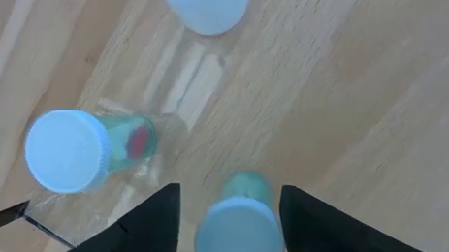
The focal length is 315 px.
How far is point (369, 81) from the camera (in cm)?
14.0
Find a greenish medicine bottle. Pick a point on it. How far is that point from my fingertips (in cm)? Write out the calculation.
Where the fingertips would meet: at (233, 201), depth ~ 11.0 cm
Greenish medicine bottle: at (239, 240), depth ~ 9.1 cm
Forward = object depth - fingertip depth = 9.1 - 11.0 = -1.9 cm
Right of the fingertips ~ 0.0 cm
Down from the fingertips ~ 0.8 cm
Straight-line distance = sqrt(forward**2 + right**2 + down**2) = sqrt((-1.9)**2 + 0.0**2 + 0.8**2) = 2.1 cm
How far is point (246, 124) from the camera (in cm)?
15.0
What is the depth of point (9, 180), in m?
0.22
